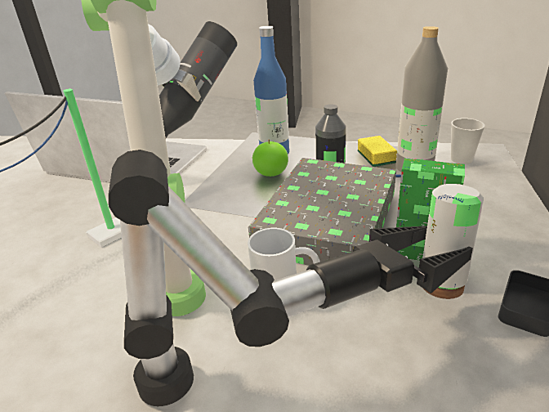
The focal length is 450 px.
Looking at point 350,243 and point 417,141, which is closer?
point 350,243

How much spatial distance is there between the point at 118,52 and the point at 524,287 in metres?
0.67

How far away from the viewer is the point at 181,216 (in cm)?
42.8

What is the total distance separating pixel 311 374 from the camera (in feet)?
1.90

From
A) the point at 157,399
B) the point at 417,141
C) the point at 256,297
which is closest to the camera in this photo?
the point at 256,297

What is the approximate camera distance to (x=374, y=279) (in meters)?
0.49

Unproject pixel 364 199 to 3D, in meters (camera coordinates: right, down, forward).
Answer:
(0.167, -0.011, 0.817)

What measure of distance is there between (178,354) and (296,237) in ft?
0.86

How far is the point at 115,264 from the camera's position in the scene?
804 mm

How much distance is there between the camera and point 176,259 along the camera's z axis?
0.65m

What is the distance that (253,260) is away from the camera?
0.65 meters

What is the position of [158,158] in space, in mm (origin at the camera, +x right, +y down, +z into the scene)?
(-114, -46, 456)

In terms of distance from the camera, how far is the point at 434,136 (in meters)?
0.96

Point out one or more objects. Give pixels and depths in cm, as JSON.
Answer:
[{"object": "bottle", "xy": [331, 136], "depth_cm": 98.2}, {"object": "jar", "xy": [453, 230], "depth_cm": 54.1}, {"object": "box", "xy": [328, 206], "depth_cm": 80.6}]

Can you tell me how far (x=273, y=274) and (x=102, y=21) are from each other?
449 mm

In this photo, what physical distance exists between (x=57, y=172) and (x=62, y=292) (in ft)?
1.46

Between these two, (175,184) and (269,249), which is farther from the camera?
(269,249)

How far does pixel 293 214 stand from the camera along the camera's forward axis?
2.594 feet
